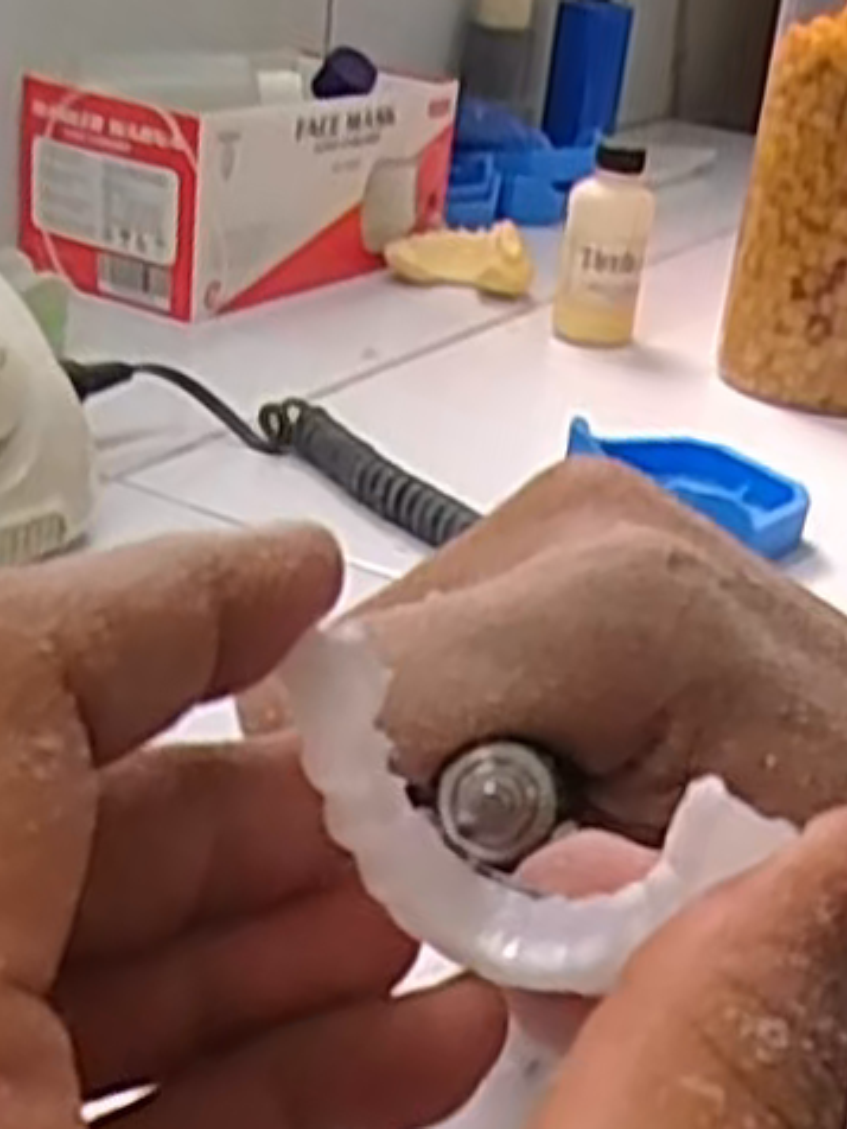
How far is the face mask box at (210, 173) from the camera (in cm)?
77.0
